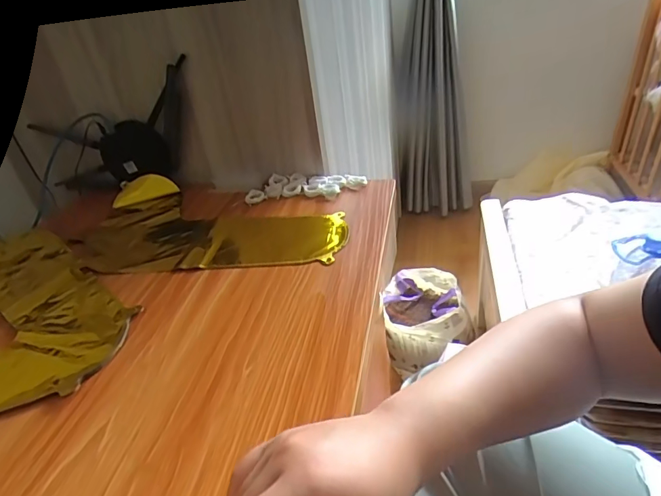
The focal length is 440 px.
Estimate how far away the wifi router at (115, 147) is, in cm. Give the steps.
Opposite edges: (27, 127), (185, 54)
Actual size: about 28.4 cm
Size in the image = sqrt((185 - 27)^2 + (127 - 54)^2) = 174 px
Depth = focal length * actual size / size in the image = 440 * 28.4 / 174 = 71.8 cm
